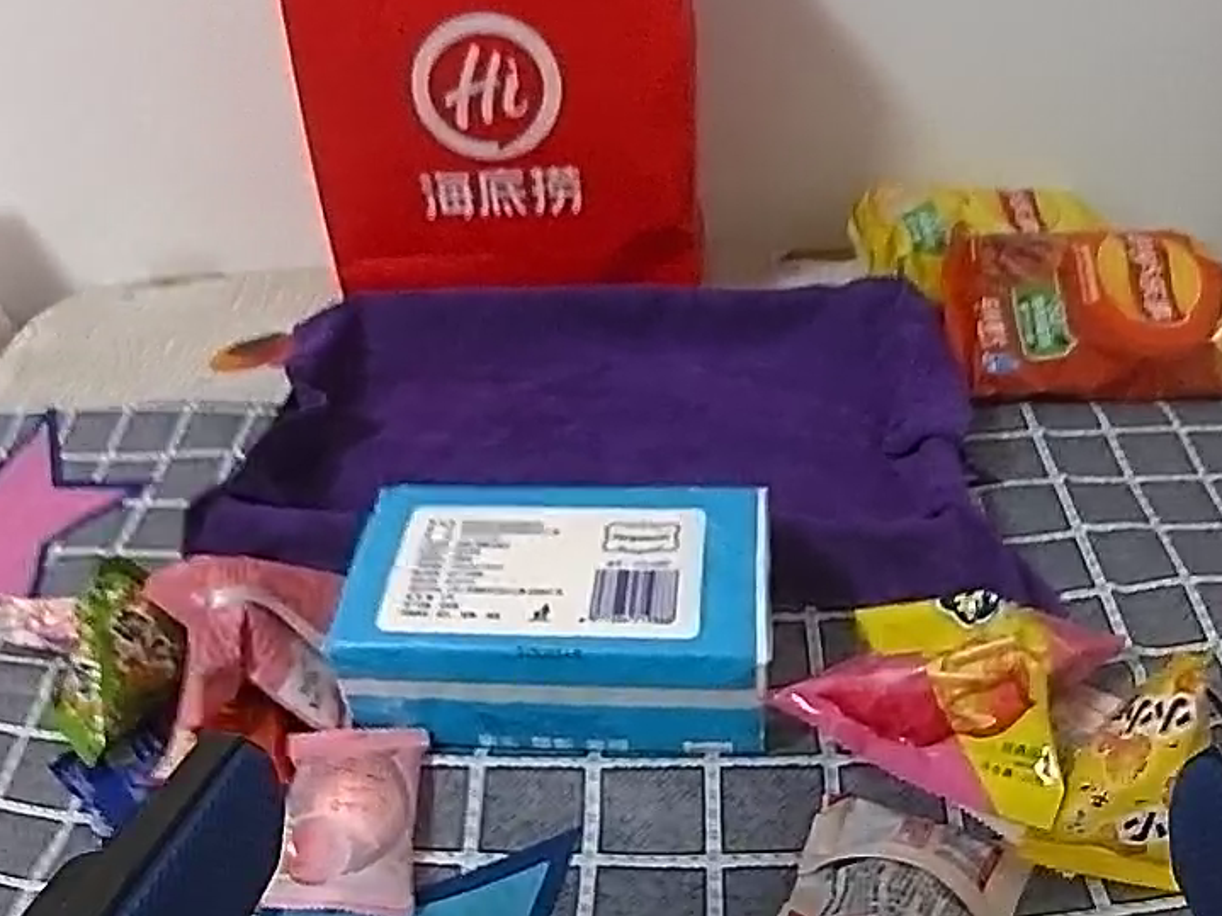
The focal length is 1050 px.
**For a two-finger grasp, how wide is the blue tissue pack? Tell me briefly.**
About 0.100m, judging by the image.

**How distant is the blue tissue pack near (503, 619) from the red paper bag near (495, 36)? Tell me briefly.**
I get 0.326m.

